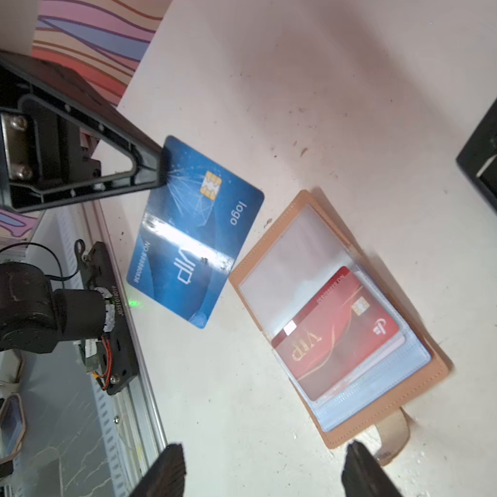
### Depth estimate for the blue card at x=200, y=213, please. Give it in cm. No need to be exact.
It's about 16 centimeters away.

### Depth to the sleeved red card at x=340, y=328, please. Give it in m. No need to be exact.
It's about 0.23 meters away.

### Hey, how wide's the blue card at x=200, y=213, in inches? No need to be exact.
Close to 2 inches.

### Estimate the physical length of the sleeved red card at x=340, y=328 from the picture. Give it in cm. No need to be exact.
Maybe 8 centimeters.

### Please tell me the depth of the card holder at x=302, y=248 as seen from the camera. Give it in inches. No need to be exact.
Its depth is about 10 inches.

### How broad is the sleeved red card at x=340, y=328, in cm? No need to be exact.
Probably around 5 centimeters.

